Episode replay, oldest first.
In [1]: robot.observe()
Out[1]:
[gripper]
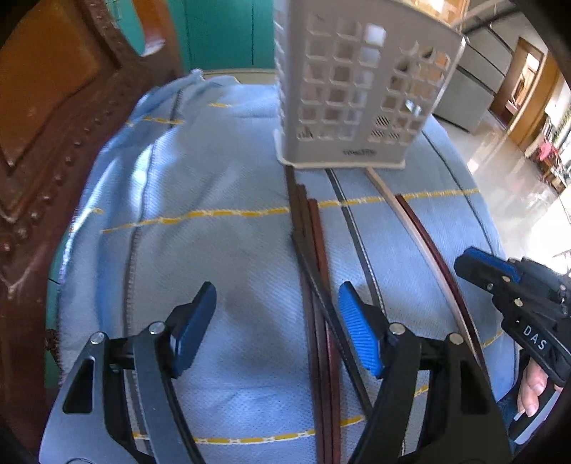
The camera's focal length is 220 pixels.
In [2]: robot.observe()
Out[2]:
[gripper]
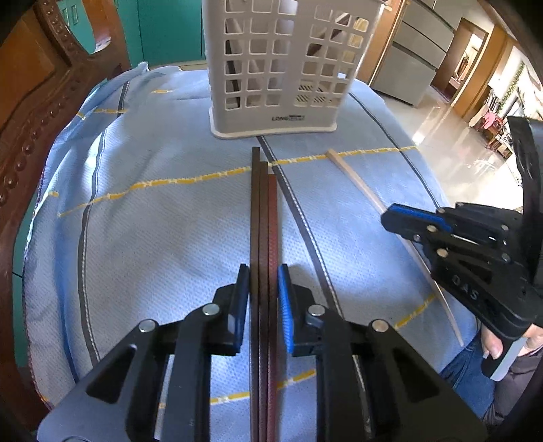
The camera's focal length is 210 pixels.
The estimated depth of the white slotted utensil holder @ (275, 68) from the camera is thirteen centimetres.
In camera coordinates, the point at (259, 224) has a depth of fourteen centimetres.
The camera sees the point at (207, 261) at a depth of thirteen centimetres.
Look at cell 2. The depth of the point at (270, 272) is twelve centimetres.
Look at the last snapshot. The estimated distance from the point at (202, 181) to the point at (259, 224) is six centimetres.
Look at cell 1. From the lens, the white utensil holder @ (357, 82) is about twelve centimetres away.
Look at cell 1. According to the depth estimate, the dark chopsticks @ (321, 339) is twelve centimetres from the camera.
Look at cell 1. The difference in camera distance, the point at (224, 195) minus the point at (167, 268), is three centimetres.
